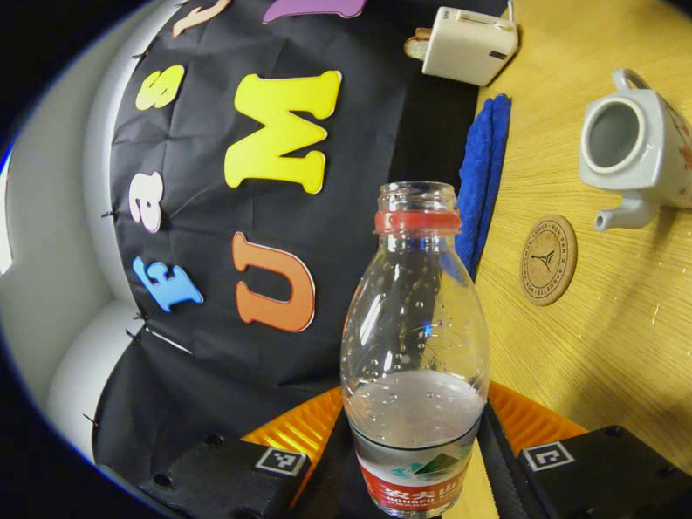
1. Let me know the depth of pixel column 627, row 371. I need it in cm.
7.5 cm
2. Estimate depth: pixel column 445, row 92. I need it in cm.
47.4 cm
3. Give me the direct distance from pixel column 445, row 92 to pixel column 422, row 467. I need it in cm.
66.7 cm
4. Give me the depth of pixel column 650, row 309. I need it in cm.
7.1 cm
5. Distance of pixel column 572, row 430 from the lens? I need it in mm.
57 mm
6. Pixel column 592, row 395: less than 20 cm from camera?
yes
